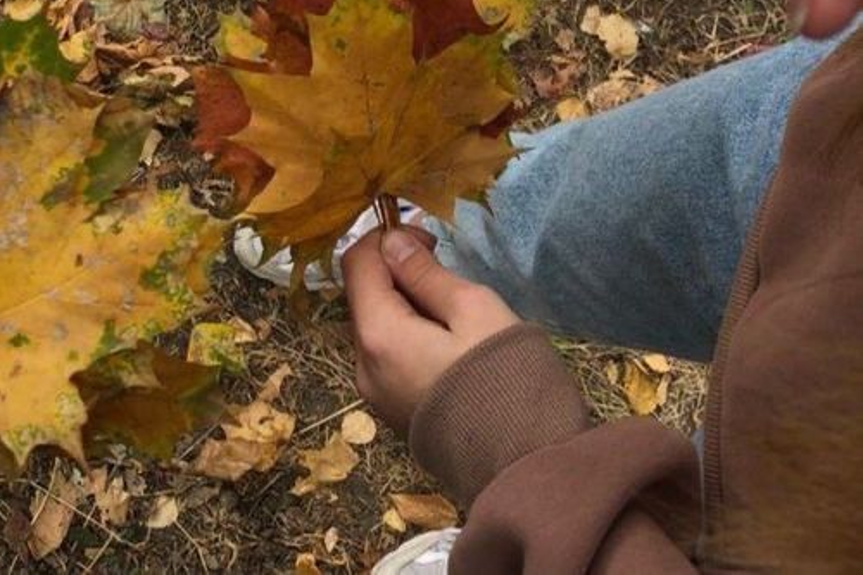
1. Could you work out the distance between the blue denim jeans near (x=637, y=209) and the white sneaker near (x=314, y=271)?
Around 44 centimeters, point to point.
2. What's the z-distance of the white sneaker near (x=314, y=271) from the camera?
Roughly 159 centimeters.
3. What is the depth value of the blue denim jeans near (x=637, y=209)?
Close to 122 centimeters.
